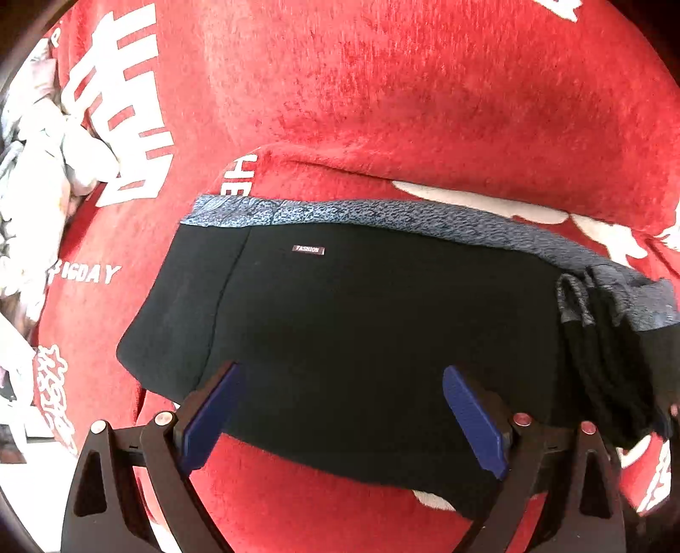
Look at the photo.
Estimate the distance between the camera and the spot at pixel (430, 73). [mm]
136
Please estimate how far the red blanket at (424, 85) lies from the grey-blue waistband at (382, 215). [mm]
113
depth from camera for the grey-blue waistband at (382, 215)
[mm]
171
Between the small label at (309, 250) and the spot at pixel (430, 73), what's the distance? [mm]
164
